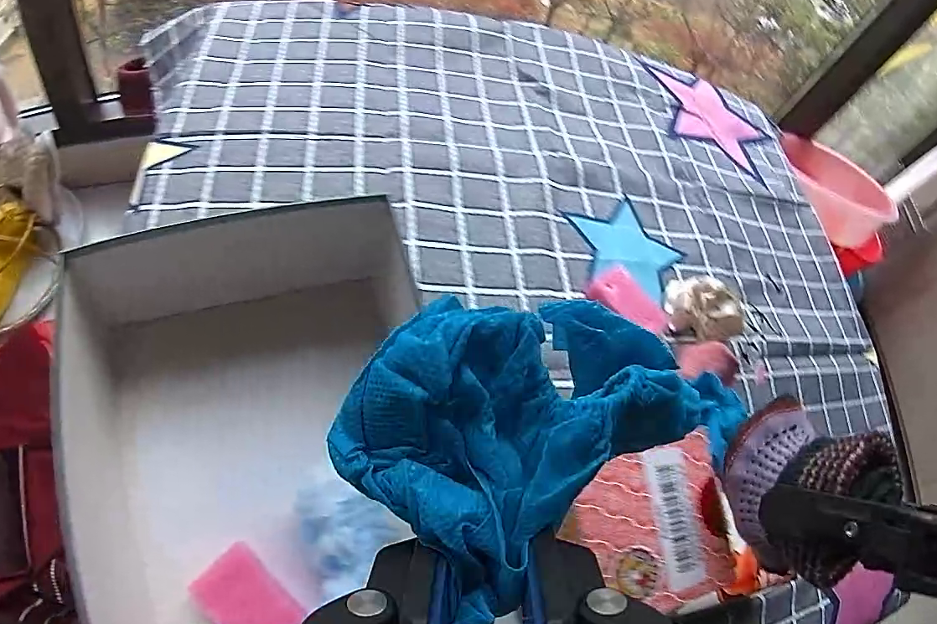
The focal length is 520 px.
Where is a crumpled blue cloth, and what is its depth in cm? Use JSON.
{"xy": [486, 423], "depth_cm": 9.6}
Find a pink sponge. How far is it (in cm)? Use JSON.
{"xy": [243, 595], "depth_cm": 25.2}
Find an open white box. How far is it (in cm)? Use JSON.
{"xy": [102, 439], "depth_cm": 24.4}
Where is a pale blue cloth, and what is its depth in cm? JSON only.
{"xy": [336, 528], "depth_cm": 26.3}
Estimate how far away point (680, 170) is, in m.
0.527
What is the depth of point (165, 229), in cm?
23.8
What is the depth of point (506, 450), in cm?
9.8
